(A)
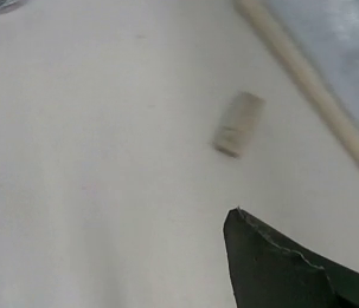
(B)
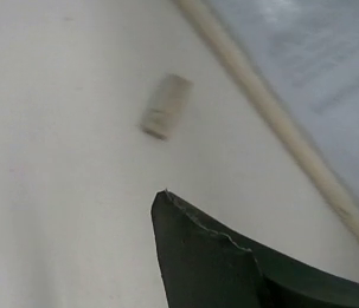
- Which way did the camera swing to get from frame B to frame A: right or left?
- left
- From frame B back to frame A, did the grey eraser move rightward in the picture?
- yes
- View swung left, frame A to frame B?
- no
